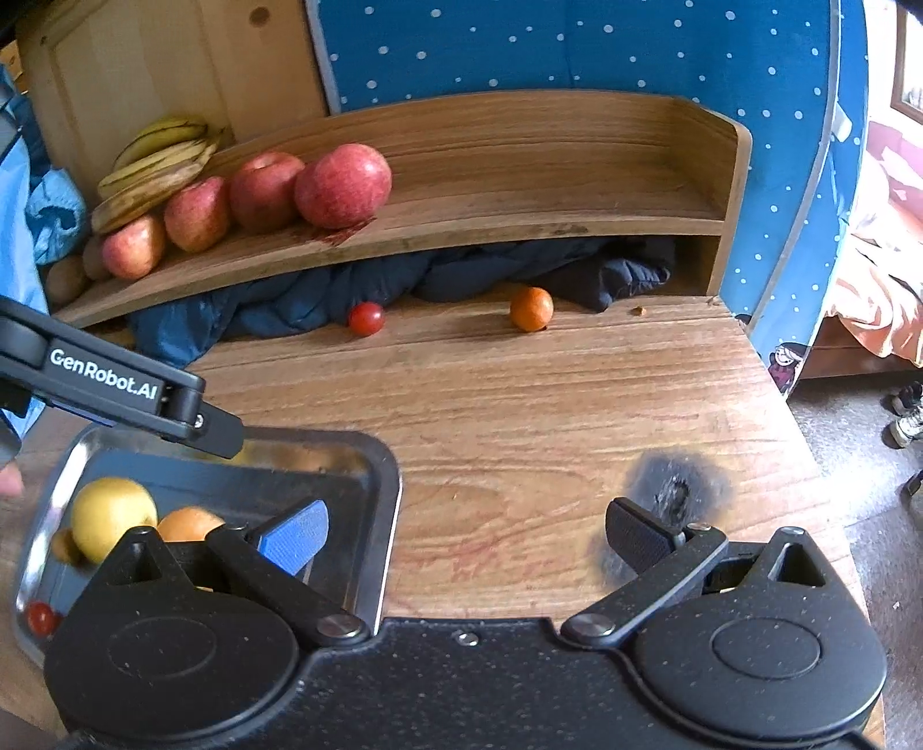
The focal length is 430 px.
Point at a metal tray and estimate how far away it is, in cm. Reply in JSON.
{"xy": [381, 462], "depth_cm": 21.7}
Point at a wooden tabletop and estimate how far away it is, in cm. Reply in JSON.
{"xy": [520, 404], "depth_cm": 24.9}
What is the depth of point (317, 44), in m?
0.241
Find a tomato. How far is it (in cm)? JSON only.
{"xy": [367, 319], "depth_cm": 29.3}
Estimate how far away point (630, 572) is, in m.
0.178
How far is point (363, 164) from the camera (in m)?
0.247
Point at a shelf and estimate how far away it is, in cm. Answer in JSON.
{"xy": [520, 214], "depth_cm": 26.6}
